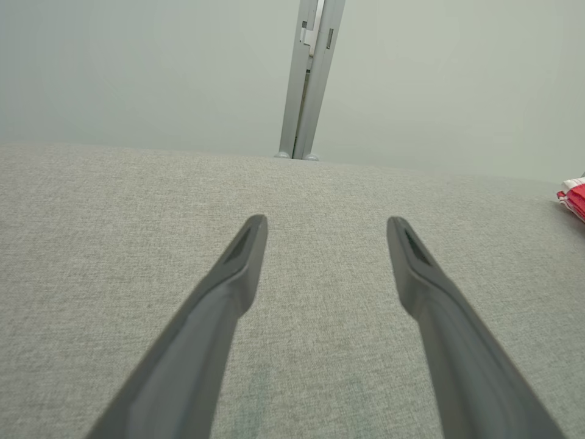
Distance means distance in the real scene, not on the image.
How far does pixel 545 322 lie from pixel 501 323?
41 mm

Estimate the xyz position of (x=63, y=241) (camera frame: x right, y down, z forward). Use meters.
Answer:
(-0.146, 0.014, 0.198)

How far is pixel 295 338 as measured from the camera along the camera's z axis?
167 millimetres

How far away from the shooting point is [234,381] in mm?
146

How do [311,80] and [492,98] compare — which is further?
[492,98]

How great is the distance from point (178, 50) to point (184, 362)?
1.939 feet

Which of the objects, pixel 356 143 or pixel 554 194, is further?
pixel 356 143

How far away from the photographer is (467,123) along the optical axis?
708 mm

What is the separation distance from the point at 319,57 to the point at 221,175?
401mm

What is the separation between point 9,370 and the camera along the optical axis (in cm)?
13.6

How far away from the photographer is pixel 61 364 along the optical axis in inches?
5.56

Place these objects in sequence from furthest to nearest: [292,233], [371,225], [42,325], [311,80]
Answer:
[311,80] > [371,225] > [292,233] > [42,325]

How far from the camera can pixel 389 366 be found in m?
0.161

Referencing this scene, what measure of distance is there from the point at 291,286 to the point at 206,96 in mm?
503

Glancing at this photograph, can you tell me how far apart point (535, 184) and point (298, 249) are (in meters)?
0.471

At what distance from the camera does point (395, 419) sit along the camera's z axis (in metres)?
0.142

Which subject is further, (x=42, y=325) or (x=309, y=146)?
(x=309, y=146)

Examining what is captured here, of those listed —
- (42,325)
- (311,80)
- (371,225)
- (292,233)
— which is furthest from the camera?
(311,80)

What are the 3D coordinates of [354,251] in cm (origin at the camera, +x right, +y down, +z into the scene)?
(4.9, 2.5, 23.1)

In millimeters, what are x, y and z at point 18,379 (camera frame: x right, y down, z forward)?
(-119, 70, 134)

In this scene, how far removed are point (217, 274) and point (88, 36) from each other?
0.606 metres

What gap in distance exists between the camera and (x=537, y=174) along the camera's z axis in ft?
2.823

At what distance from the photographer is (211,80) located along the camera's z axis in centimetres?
56.0
